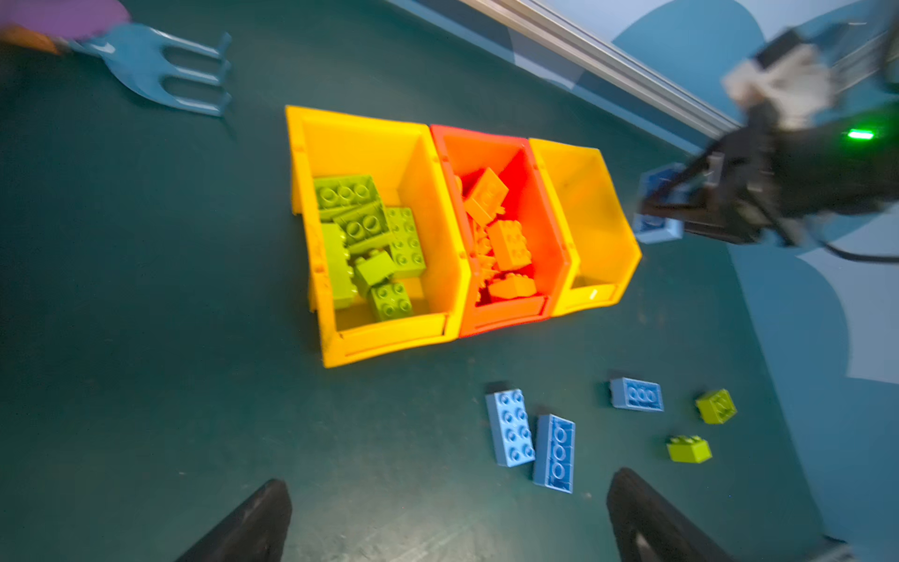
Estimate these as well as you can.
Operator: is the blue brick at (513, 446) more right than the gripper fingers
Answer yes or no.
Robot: Yes
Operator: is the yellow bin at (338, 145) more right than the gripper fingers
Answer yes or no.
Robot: No
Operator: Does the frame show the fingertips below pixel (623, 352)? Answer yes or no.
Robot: Yes.
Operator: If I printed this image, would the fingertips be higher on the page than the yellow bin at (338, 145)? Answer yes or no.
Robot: No.
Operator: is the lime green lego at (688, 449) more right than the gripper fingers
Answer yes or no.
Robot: Yes
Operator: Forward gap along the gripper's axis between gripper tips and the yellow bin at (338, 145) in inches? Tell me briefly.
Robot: Roughly 9.1 inches.
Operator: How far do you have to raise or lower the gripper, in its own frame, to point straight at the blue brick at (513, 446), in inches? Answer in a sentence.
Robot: The up/down offset of the blue brick at (513, 446) from the tool axis, in the gripper's frame, is 6.3 inches down.
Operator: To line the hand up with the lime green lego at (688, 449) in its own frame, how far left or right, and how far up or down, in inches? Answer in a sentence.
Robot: You'd move 12.0 inches right and 9.4 inches down.
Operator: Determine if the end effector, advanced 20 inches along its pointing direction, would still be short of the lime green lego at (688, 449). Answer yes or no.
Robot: No
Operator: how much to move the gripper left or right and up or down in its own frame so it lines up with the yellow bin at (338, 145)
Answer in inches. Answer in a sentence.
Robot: It's 3.4 inches left and 3.1 inches up in the gripper's frame.
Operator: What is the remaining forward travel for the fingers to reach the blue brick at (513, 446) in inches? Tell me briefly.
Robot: Looks like 5.8 inches.
